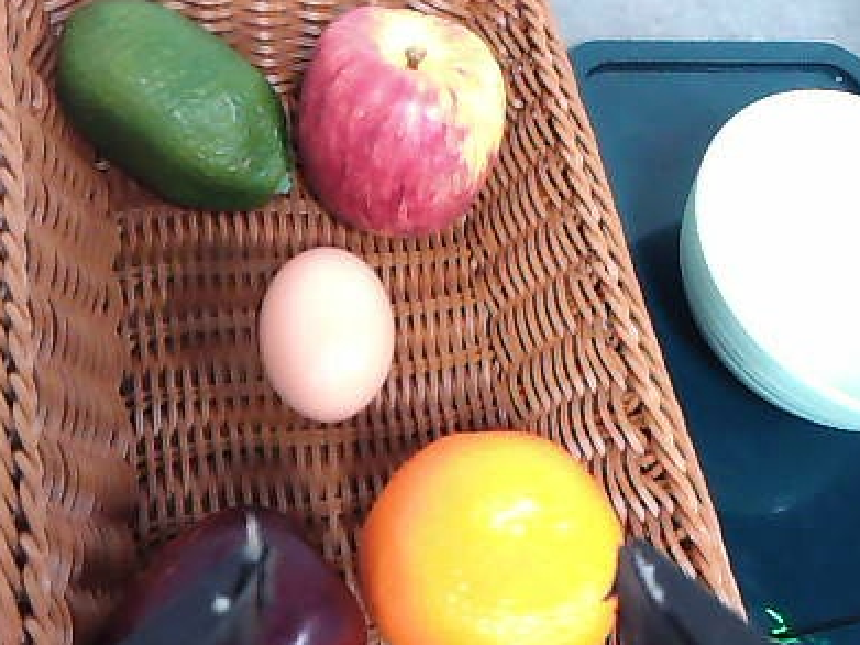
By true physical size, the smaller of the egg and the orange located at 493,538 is the egg.
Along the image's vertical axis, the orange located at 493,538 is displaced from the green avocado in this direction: down.
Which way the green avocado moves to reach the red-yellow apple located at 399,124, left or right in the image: right.
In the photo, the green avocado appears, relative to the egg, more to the left.
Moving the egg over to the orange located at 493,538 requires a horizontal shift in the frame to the right.
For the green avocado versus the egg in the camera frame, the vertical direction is up.
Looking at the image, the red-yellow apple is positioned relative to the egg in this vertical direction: up.
